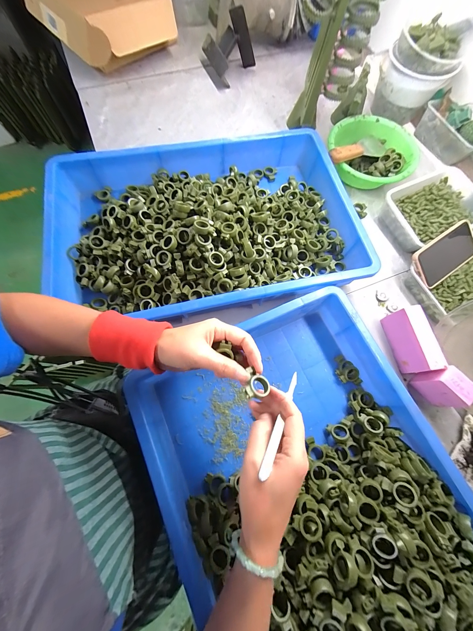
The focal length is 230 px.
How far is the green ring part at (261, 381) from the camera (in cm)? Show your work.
Opposite edges: (251, 367), (251, 399)
Real size ≈ 3.8 cm
Size in the image = 399 - 367 = 32 px
Depth = focal length × real size / size in the image = 230 × 3.8 / 32 = 27.3 cm
